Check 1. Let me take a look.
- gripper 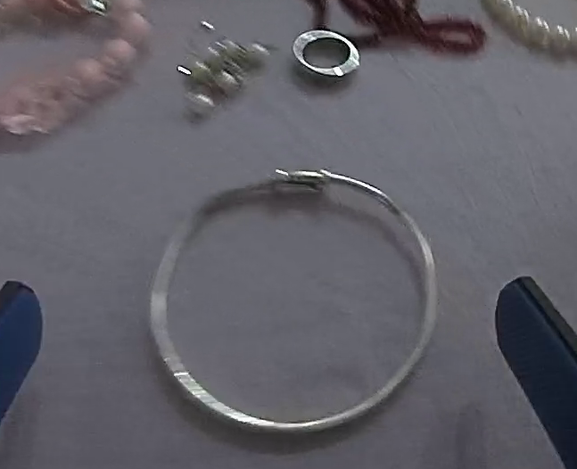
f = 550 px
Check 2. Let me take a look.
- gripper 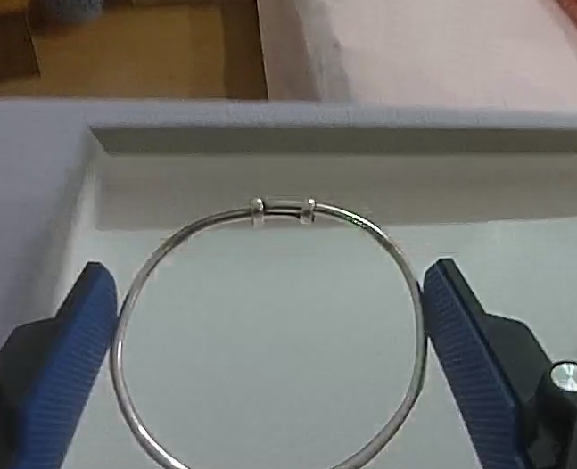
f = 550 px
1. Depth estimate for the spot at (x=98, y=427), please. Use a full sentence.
The distance between the lens and the spot at (x=98, y=427) is 0.162 m.
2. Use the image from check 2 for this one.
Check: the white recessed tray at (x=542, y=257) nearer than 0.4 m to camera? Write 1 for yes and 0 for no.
1
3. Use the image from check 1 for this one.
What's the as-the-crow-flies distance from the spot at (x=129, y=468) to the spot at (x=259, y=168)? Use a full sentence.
The Euclidean distance from the spot at (x=129, y=468) to the spot at (x=259, y=168) measures 0.090 m.
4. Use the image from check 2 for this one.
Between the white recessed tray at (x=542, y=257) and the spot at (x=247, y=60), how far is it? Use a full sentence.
A string stretched from the spot at (x=247, y=60) to the white recessed tray at (x=542, y=257) would measure 1.442 m.
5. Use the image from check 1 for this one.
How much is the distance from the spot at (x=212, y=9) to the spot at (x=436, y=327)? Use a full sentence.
The vector from the spot at (x=212, y=9) to the spot at (x=436, y=327) has a length of 0.140 m.
